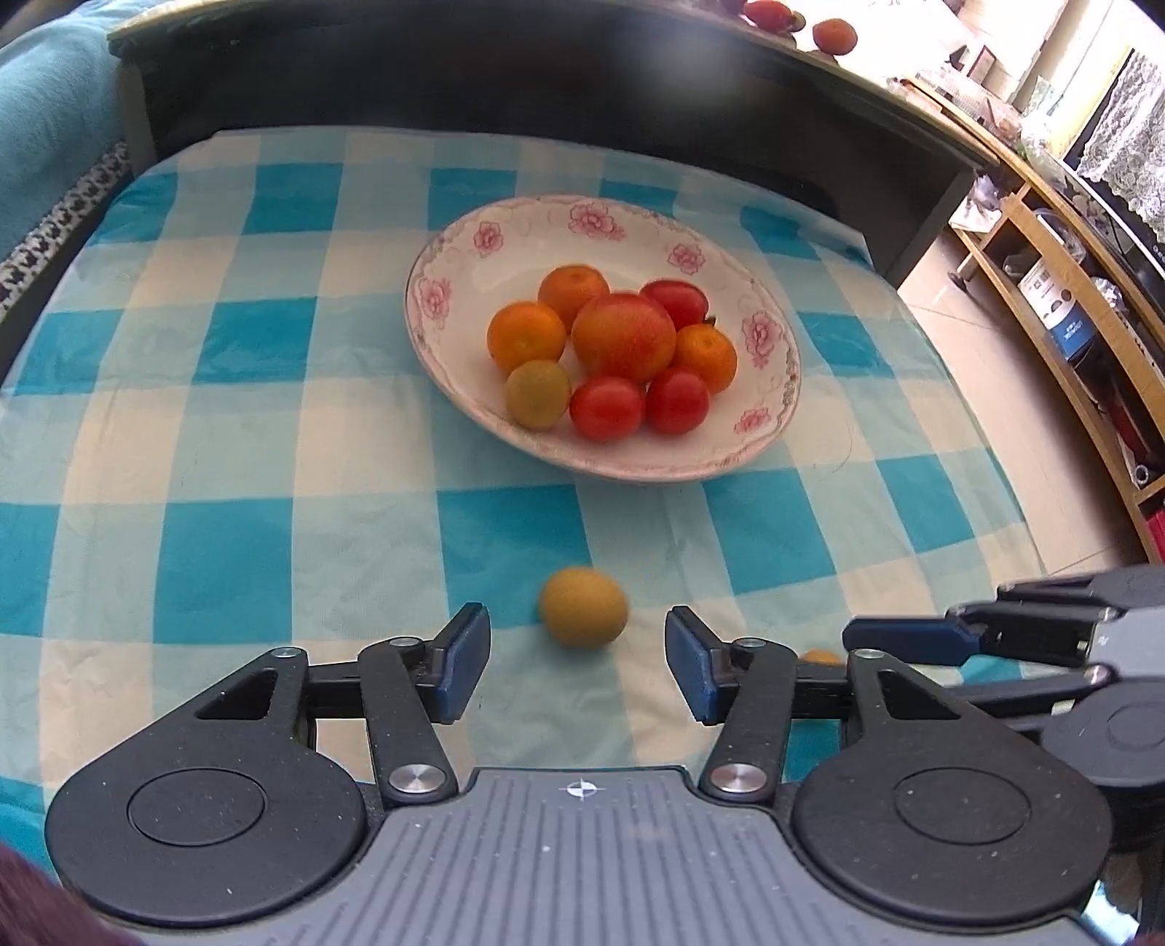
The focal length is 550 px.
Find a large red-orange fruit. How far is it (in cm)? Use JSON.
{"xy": [625, 336], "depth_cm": 21.4}
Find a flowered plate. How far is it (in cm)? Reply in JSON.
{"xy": [491, 257], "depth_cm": 25.7}
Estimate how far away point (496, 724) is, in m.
0.167
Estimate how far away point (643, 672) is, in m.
0.188
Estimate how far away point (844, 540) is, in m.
0.237
